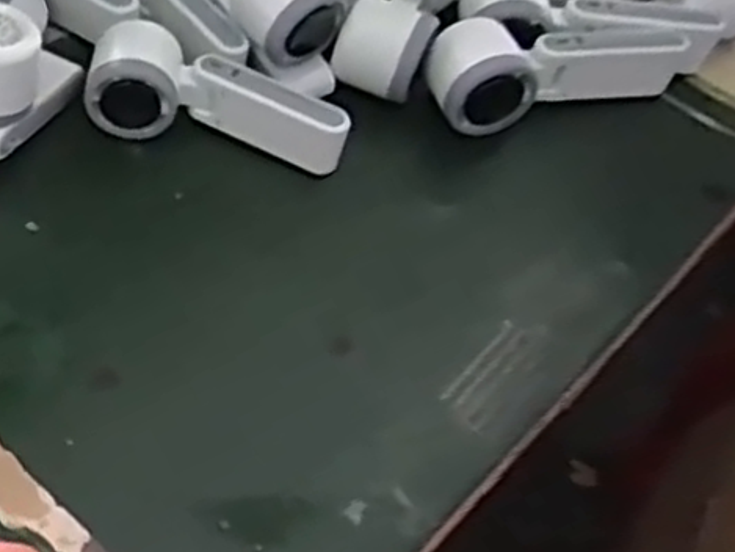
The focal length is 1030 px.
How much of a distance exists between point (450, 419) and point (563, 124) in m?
0.268

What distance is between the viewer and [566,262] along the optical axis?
26.94 inches

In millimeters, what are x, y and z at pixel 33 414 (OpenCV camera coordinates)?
(-170, 72, 508)

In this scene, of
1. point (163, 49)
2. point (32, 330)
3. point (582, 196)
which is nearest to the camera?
point (32, 330)

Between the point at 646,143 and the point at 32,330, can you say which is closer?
the point at 32,330

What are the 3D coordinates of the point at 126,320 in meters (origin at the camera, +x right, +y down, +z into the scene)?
(-0.133, 0.025, 0.559)

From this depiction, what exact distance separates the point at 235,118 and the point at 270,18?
67 millimetres

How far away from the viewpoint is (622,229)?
70.4cm

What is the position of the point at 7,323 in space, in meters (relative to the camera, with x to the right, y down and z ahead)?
(-0.200, 0.027, 0.550)

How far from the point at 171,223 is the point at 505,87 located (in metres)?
0.225

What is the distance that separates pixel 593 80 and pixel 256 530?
1.272ft

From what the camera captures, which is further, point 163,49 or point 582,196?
point 582,196

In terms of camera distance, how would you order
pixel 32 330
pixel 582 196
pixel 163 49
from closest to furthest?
pixel 32 330 < pixel 163 49 < pixel 582 196

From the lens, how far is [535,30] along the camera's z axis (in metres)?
0.710

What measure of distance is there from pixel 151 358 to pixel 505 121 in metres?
0.299

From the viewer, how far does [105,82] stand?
62.0 centimetres

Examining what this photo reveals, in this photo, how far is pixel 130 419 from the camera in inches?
20.64

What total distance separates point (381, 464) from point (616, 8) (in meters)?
0.362

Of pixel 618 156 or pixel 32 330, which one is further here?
pixel 618 156

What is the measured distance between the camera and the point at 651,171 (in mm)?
743

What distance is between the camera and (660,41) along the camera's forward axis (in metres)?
0.734

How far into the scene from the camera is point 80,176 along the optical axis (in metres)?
0.615

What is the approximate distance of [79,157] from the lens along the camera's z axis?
62.4 cm
